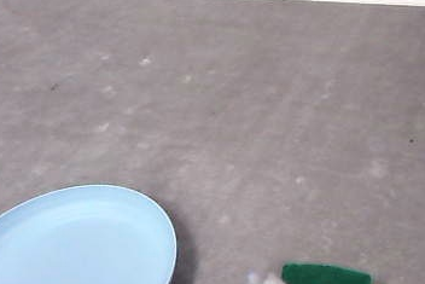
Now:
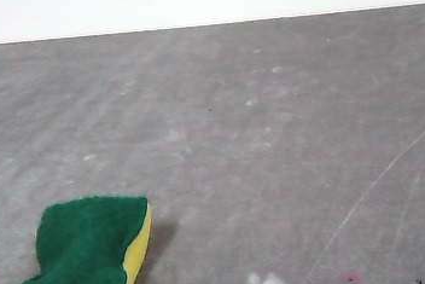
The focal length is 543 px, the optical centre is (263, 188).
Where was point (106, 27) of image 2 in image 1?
out of view
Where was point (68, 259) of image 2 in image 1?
out of view
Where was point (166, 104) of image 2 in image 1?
[367, 122]
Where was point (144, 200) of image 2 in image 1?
[367, 277]
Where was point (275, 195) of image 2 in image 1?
out of view
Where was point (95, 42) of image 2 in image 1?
[291, 12]
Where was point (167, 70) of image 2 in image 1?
[366, 71]
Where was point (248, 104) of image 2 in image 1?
out of view
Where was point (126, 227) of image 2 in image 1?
out of view
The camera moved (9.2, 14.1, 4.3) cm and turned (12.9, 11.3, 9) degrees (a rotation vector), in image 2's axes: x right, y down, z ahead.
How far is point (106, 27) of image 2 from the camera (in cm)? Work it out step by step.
Match in image 1: out of view, so can't triangulate
Estimated depth ≈ 80.3 cm
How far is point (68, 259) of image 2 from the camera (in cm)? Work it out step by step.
Match in image 1: out of view, so can't triangulate
Estimated depth ≈ 30.1 cm
